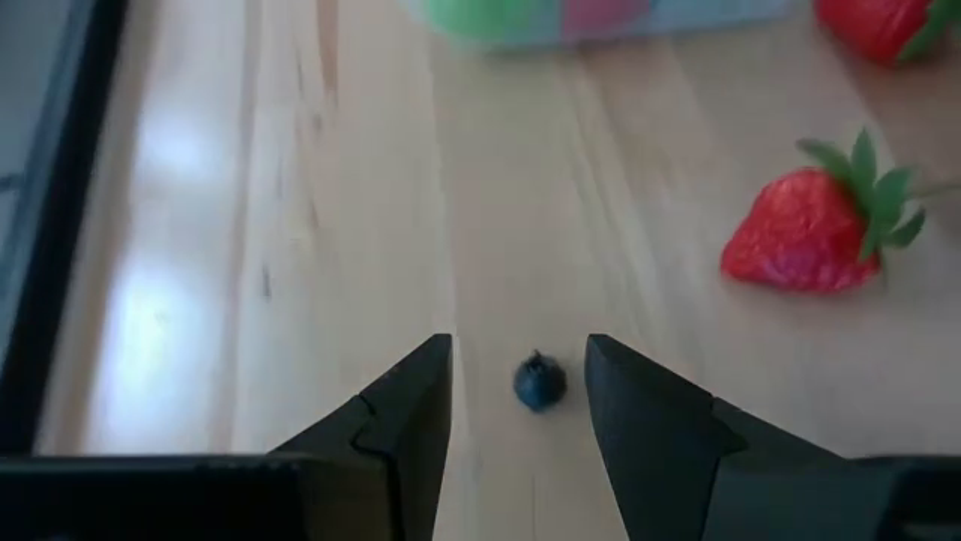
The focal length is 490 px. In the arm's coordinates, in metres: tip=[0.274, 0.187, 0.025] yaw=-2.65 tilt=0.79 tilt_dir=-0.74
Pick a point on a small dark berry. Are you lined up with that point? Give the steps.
Small dark berry: at (539, 382)
Where the gripper would land if it went straight down: (556, 382)
Error right in the picture ≈ -0.004 m
Error up in the picture ≈ 0.000 m
Picture right, in the arm's axes = (cos(yaw), sin(yaw)) = (cos(-2.65), sin(-2.65)) = (-0.882, -0.472)
Picture up, in the arm's axes = (-sin(yaw), cos(yaw)) = (0.472, -0.882)
Move = error right × picture right + error up × picture up = -0.004 × (-0.882, -0.472) + 0.000 × (0.472, -0.882) = (0.004, 0.002) m
New position = tip + move = (0.274, 0.187) + (0.004, 0.002) = (0.278, 0.189) m
Distance to move = √(0.004² + 0.002²) = 0.004 m
Lined up (within 0.02 m)? 0.004 < 0.02, so yes
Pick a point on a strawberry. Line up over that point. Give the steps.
Strawberry: at (805, 239)
Where the gripper would land if it went straight down: (556, 382)
Error right in the picture ≈ 0.065 m
Error up in the picture ≈ 0.028 m
Picture right, in the arm's axes = (cos(yaw), sin(yaw)) = (cos(-2.65), sin(-2.65)) = (-0.882, -0.472)
Picture up, in the arm's axes = (-sin(yaw), cos(yaw)) = (0.472, -0.882)
Move = error right × picture right + error up × picture up = 0.065 × (-0.882, -0.472) + 0.028 × (0.472, -0.882) = (-0.044, -0.055) m
New position = tip + move = (0.274, 0.187) + (-0.044, -0.055) = (0.230, 0.132) m
Distance to move = √((-0.044)² + (-0.055)²) = 0.070 m
Already lined up (within 0.02 m)? 0.070 ≥ 0.02, so no
